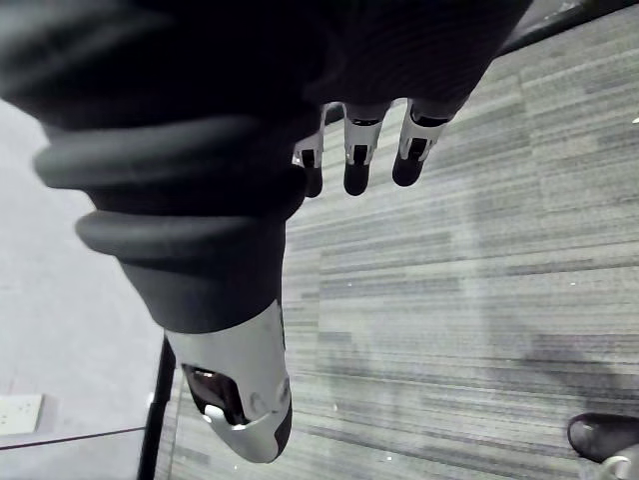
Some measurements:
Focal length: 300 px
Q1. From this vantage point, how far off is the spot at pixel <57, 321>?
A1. 73.2 centimetres

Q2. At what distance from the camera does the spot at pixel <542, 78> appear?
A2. 58.3 centimetres

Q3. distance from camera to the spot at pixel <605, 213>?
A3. 47.9 centimetres

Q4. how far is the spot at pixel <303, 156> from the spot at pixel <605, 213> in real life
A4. 58.9 centimetres

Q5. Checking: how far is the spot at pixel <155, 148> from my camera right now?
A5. 4.3 centimetres

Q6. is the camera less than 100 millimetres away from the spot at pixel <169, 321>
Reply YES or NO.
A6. YES

